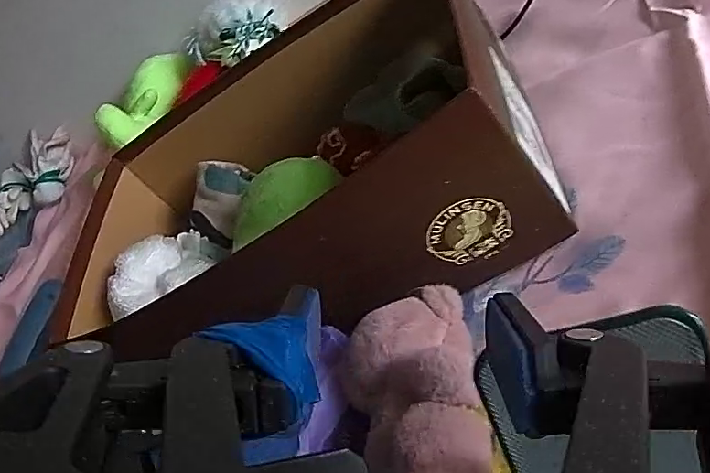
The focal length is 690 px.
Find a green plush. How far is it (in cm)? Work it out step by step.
Location: (282, 187)
Opposite edges: (237, 219), (323, 161)
Size in the image = √((323 − 237)² + (219 − 161)²) = 104 px
Real size ≈ 6.7 cm
Depth = focal length × real size ÷ size in the image = 690 × 6.7 ÷ 104 = 44.5 cm
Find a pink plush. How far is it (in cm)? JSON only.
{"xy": [409, 356], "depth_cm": 27.2}
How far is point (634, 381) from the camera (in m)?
0.078
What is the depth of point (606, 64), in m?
0.433
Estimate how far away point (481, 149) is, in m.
0.310
